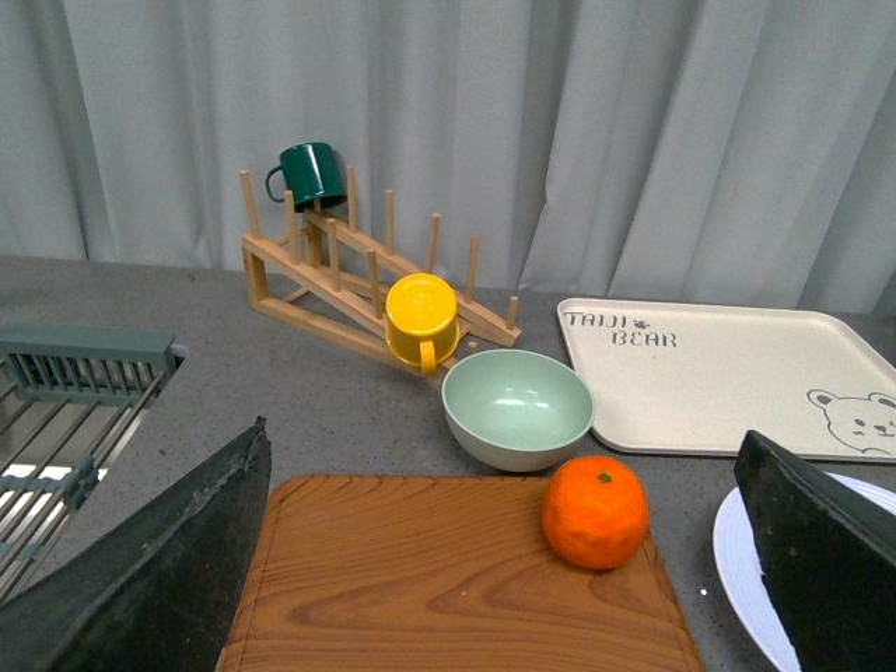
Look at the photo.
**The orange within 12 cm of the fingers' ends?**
No

